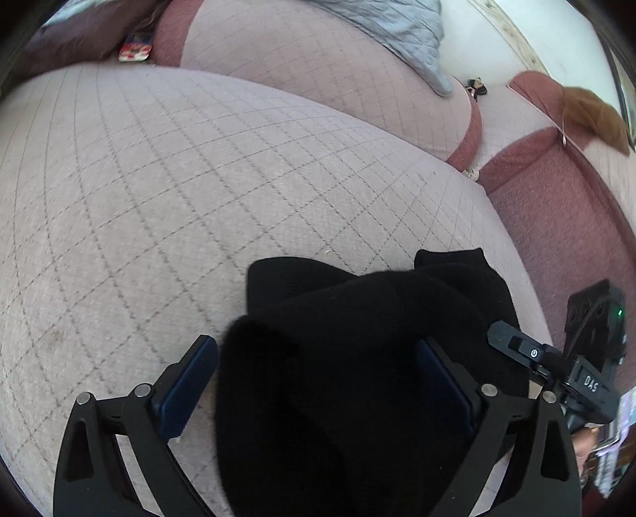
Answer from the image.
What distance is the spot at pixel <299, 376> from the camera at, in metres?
About 0.108 m
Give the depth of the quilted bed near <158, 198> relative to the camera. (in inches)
About 5.2 in
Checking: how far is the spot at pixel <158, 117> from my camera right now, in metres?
About 0.169 m
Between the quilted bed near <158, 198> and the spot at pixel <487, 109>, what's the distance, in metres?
About 0.855 m
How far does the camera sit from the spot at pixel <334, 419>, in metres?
About 0.102 m
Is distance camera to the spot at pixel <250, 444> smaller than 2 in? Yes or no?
No
